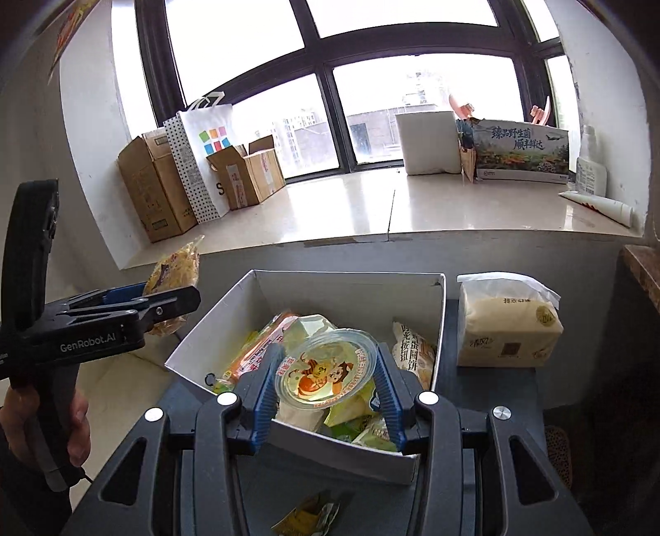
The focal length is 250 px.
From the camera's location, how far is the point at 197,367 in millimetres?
298

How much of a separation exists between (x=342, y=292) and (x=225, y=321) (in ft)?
0.567

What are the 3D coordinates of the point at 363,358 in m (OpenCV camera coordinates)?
(0.016, 0.031, 0.103)

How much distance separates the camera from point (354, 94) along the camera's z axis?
2.261 ft

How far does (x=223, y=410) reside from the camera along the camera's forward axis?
7.0 cm

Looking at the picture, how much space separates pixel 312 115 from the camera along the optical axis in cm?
77.3

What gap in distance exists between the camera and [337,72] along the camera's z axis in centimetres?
64.9

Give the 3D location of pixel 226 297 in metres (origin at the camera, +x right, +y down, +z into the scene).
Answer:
(-0.142, 0.018, 0.348)

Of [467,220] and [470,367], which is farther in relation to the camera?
[467,220]

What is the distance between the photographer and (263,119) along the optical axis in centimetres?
82.2

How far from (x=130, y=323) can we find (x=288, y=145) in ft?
3.133

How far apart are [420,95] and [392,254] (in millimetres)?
671

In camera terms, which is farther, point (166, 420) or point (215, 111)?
point (215, 111)

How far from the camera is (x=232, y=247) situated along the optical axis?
0.483 meters

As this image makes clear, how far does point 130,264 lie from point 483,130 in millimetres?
1129

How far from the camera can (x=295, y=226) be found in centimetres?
48.5

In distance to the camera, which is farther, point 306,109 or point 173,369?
point 306,109

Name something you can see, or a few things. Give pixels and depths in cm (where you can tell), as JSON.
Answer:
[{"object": "dark table", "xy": [487, 396], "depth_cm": 24.1}, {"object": "dotted bag", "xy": [198, 165], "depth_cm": 66.5}, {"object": "printed box", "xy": [520, 153], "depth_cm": 42.2}, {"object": "white box", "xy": [355, 289], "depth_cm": 33.0}, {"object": "tissue pack", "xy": [507, 326], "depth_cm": 22.9}, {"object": "clear jelly cup", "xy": [326, 373]}]
